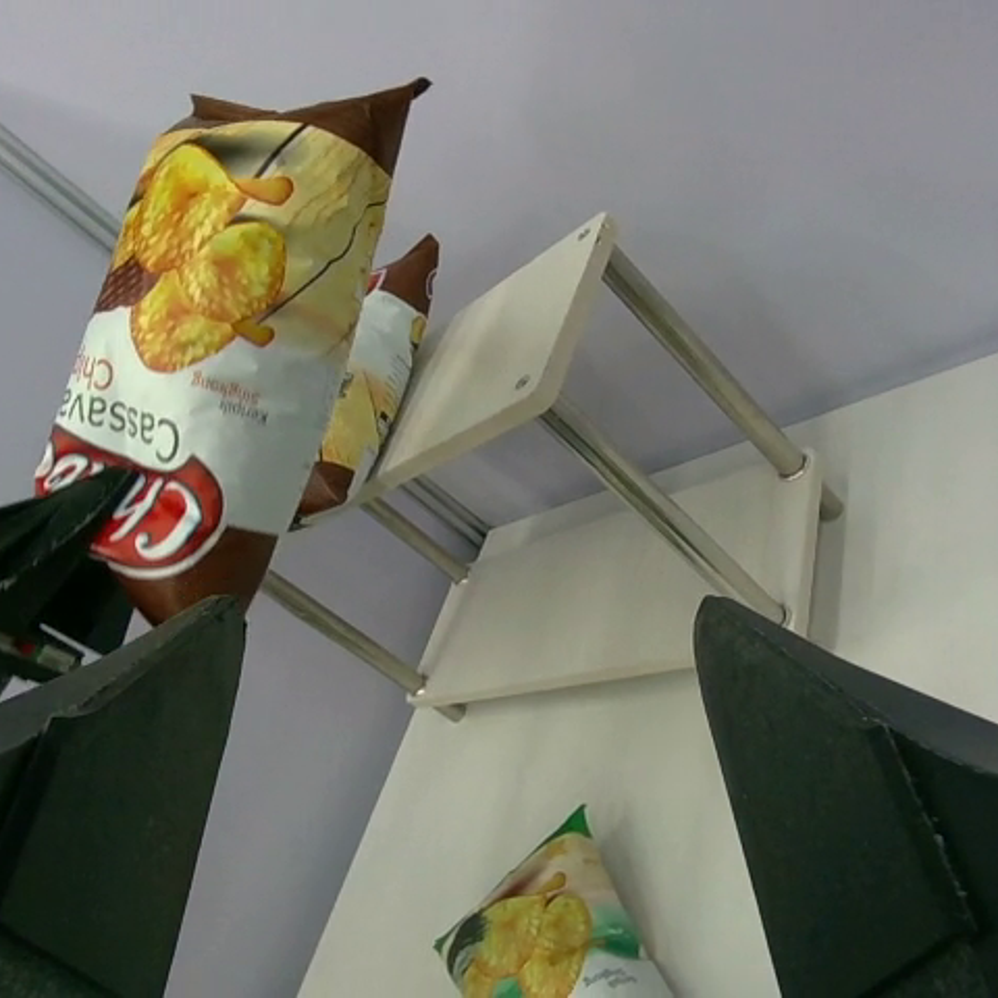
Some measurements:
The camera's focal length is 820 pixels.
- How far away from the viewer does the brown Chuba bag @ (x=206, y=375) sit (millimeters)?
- 349 millimeters
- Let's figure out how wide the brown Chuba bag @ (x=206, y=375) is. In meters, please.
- 0.117 meters
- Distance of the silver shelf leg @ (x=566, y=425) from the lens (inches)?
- 20.2 inches
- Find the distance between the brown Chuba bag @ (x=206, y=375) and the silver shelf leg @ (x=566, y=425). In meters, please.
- 0.239 meters
